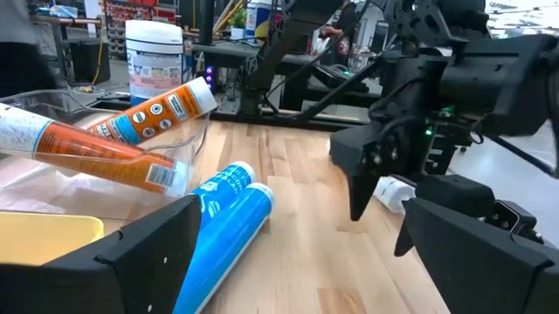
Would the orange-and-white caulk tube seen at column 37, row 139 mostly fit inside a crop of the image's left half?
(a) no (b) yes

b

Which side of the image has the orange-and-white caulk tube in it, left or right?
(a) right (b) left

b

